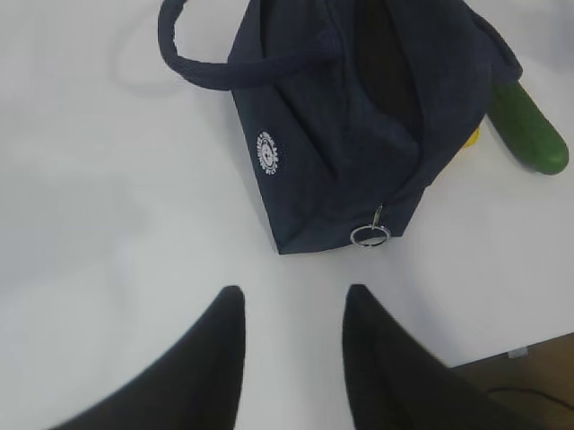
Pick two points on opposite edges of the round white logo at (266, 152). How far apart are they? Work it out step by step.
Physical span ≈ 3.2 cm
Edge pixels: (264, 131), (270, 175)
Span in pixels = √((270 - 264)² + (175 - 131)²) = 44 px
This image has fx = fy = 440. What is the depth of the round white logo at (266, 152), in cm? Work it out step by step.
Depth = focal length × physical span / span in pixels = 440 × 3.2 / 44 = 32.0 cm
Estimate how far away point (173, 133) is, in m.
0.39
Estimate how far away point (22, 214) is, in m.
0.33
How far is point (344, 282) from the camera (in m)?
0.36
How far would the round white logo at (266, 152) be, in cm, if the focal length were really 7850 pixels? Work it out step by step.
Depth = focal length × physical span / span in pixels = 7850 × 3.2 / 44 = 570.9 cm
